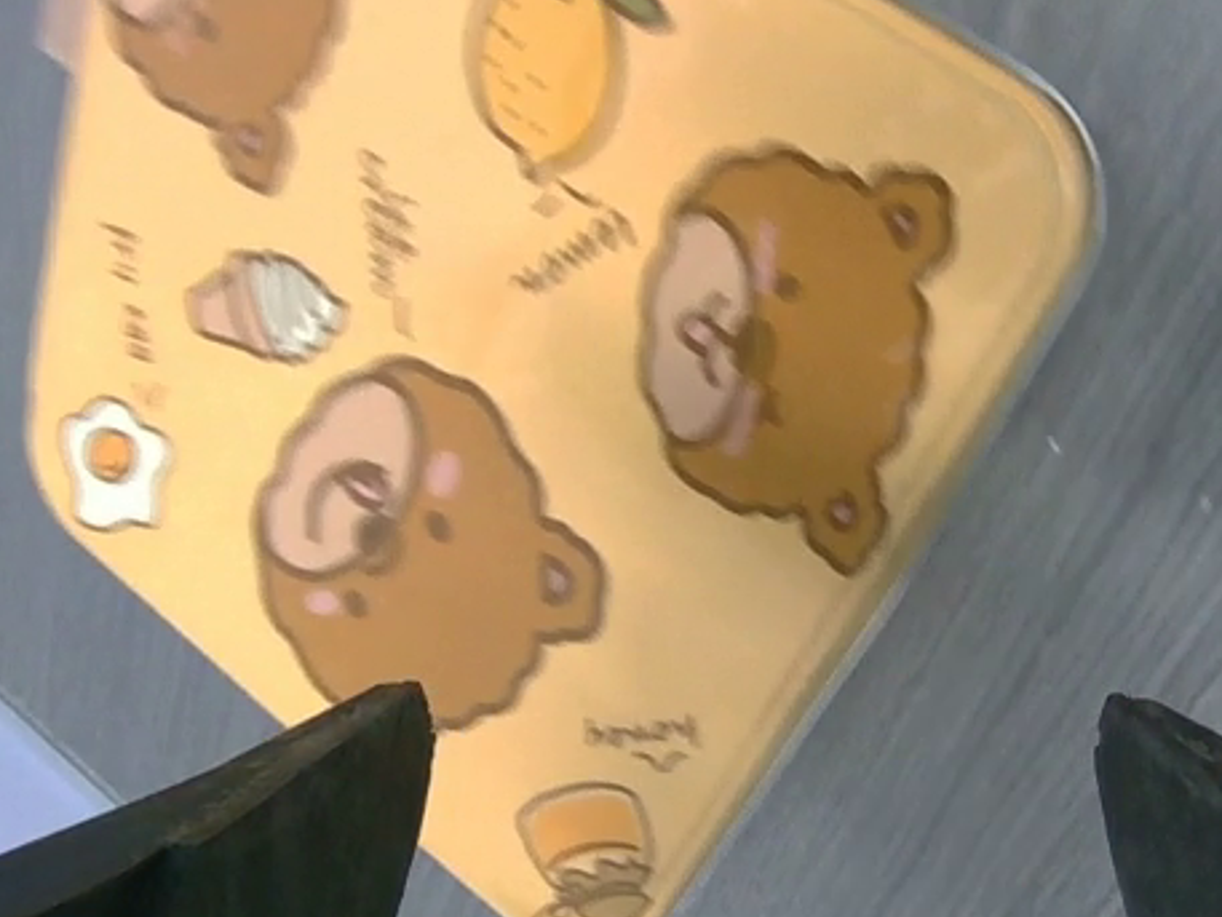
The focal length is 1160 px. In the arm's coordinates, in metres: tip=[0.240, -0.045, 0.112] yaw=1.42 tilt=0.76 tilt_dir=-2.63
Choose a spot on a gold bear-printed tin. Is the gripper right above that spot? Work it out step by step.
Gold bear-printed tin: pixel (570, 233)
Where the gripper would land: (1014, 535)
Gap right in the image ≈ -0.056 m
Gap up in the image ≈ 0.058 m
Image right, in the arm's axes = (cos(yaw), sin(yaw)) = (cos(1.42), sin(1.42)) = (0.150, 0.989)
Image up, in the arm's axes = (-sin(yaw), cos(yaw)) = (-0.989, 0.150)
Move = gap right × image right + gap up × image up = -0.056 × (0.150, 0.989) + 0.058 × (-0.989, 0.150) = (-0.066, -0.047) m
New position = tip + move = (0.240, -0.045) + (-0.066, -0.047) = (0.174, -0.092) m
Length of the move = √((-0.066)² + (-0.047)²) = 0.081 m
Lined up (within 0.02 m)? 0.081 ≥ 0.02, so no
